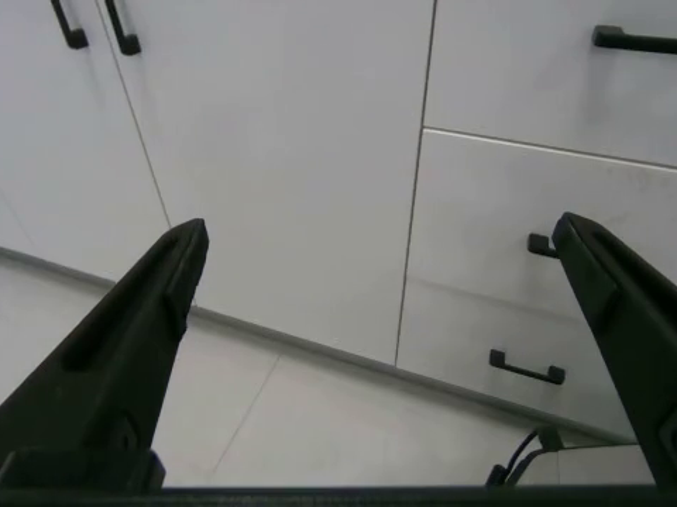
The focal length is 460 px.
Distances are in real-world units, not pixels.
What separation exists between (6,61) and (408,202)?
0.567 m

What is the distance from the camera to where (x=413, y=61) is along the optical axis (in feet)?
1.460

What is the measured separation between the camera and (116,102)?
60.5cm

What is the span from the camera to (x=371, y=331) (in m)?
0.709

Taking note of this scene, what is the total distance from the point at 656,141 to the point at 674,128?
0.017 m

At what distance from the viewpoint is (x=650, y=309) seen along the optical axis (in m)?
0.090

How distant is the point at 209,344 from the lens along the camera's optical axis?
89.1 cm

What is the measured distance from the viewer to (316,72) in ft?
1.596

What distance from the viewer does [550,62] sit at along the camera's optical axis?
0.406 m

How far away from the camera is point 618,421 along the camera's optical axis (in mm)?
654

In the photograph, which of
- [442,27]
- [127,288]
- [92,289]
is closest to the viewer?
[127,288]

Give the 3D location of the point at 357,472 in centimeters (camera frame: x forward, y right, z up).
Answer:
(73.5, 3.2, -35.4)

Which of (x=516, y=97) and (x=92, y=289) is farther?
(x=92, y=289)

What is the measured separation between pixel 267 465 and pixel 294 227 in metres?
0.404

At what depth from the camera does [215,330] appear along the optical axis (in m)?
0.911

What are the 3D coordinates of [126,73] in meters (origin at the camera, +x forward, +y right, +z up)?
(0.572, -0.258, 0.220)

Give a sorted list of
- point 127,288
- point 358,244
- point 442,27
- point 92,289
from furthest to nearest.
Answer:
point 92,289
point 358,244
point 442,27
point 127,288

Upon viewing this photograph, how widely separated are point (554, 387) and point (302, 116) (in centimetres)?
51.7

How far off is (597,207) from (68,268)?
3.255 ft

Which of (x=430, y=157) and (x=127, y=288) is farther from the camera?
(x=430, y=157)

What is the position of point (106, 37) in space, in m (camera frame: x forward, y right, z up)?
(0.550, -0.271, 0.254)

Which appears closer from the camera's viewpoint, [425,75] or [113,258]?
[425,75]
